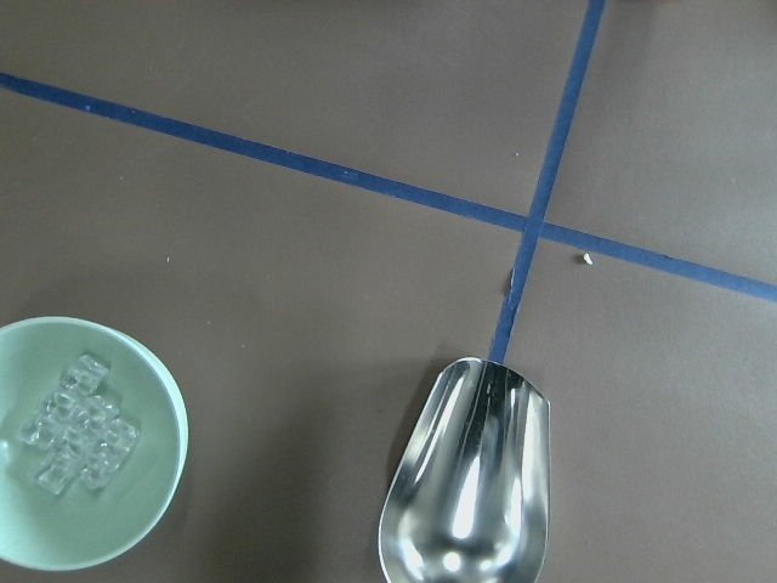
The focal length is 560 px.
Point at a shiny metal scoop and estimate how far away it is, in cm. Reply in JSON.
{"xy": [465, 509], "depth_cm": 33.1}
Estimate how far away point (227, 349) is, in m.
0.35
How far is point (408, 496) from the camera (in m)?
0.33
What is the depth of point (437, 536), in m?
0.33
